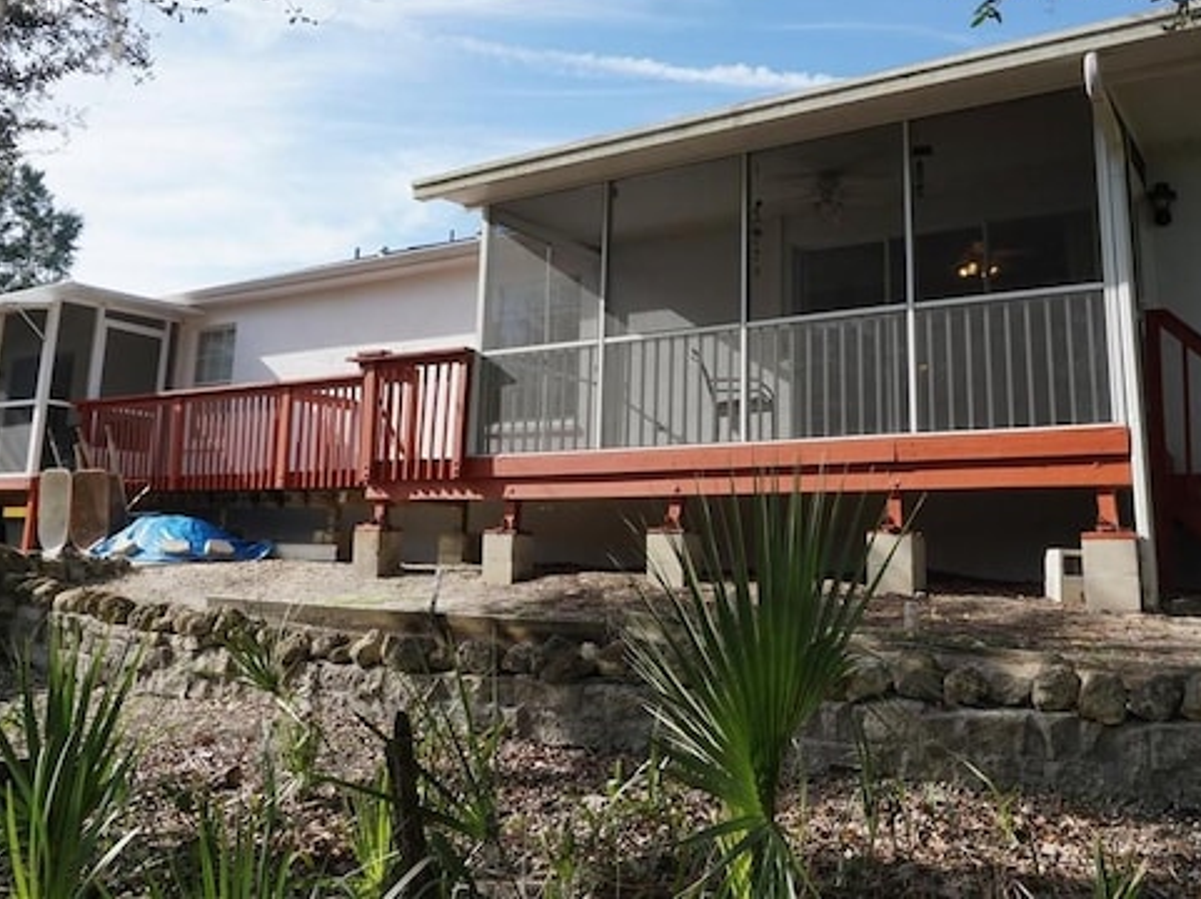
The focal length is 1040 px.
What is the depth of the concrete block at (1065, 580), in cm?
635.2
